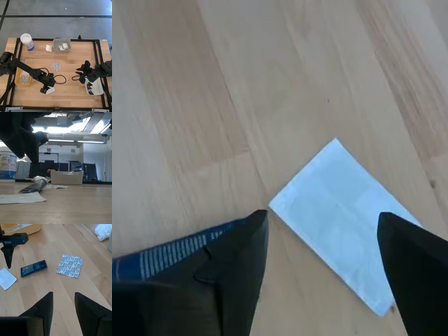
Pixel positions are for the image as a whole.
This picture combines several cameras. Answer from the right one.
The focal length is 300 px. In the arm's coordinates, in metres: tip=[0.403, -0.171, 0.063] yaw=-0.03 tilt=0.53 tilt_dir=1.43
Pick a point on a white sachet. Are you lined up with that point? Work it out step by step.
White sachet: pixel (342, 219)
Where the gripper would land: (306, 224)
Offset right in the image ≈ 0.021 m
Offset up in the image ≈ 0.003 m
Image right, in the arm's axes = (cos(yaw), sin(yaw)) = (cos(-0.03), sin(-0.03)) = (1.000, -0.030)
Image up, in the arm's axes = (-sin(yaw), cos(yaw)) = (0.030, 1.000)
Move = offset right × image right + offset up × image up = 0.021 × (1.000, -0.030) + 0.003 × (0.030, 1.000) = (0.021, 0.002) m
New position = tip + move = (0.403, -0.171) + (0.021, 0.002) = (0.424, -0.169) m
Length of the move = √(0.021² + 0.002²) = 0.021 m
Lined up (within 0.02 m)? 0.021 ≥ 0.02, so no
